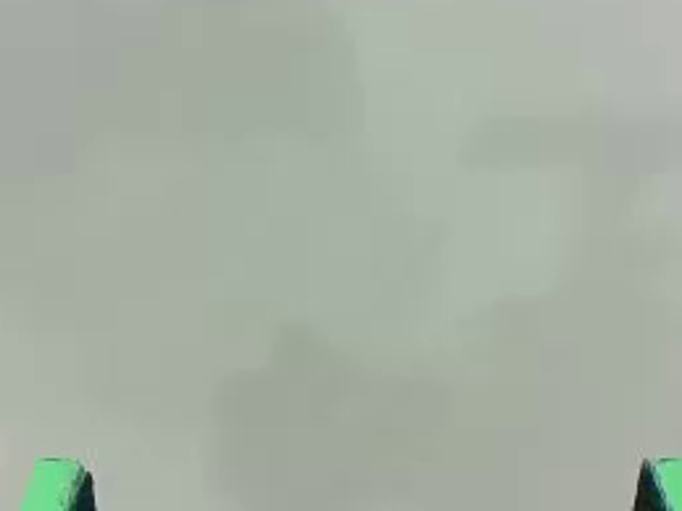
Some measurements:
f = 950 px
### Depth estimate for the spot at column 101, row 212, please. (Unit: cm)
It's about 25.6 centimetres away.

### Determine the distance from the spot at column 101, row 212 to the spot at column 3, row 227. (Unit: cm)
It comes to 2.7 centimetres.

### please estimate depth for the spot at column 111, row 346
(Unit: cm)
Looks like 25.2 centimetres.

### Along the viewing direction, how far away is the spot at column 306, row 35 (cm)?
Estimated at 27.1 centimetres.

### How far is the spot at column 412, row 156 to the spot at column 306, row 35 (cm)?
About 4.6 centimetres, straight-line.

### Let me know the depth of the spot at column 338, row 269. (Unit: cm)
Roughly 26.6 centimetres from the viewpoint.

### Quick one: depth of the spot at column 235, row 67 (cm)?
26.6 centimetres.

